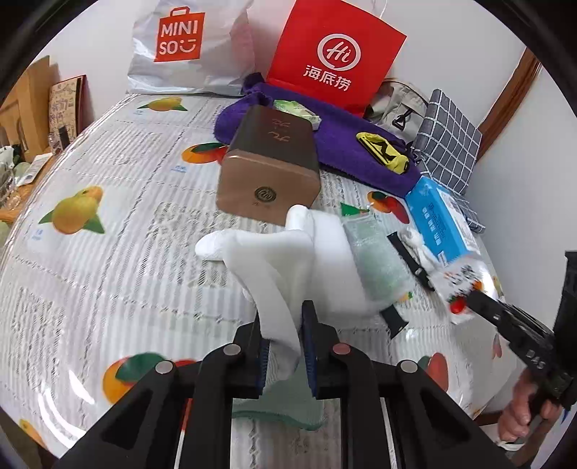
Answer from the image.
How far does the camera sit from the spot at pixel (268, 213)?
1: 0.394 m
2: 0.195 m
2
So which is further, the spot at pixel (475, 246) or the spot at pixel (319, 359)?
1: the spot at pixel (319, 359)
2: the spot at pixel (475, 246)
2
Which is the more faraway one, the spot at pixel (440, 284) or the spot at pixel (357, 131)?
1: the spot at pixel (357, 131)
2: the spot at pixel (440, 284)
1
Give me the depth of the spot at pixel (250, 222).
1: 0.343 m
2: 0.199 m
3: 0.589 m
2
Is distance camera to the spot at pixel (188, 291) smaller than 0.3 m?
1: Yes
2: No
1
